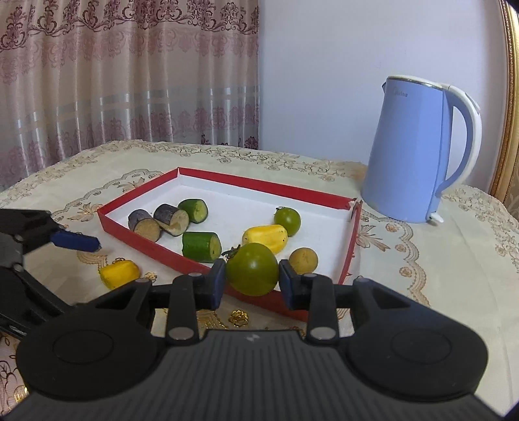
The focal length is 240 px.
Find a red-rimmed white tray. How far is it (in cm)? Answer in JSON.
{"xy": [240, 203], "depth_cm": 37.7}
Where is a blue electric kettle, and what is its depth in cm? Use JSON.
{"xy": [404, 181], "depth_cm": 32.9}
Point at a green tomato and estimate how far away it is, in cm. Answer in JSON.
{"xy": [251, 269], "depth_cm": 12.9}
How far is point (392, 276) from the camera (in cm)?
23.5
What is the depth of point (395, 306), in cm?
6.7
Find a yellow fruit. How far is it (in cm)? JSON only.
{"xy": [271, 235], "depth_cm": 26.9}
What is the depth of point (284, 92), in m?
1.183
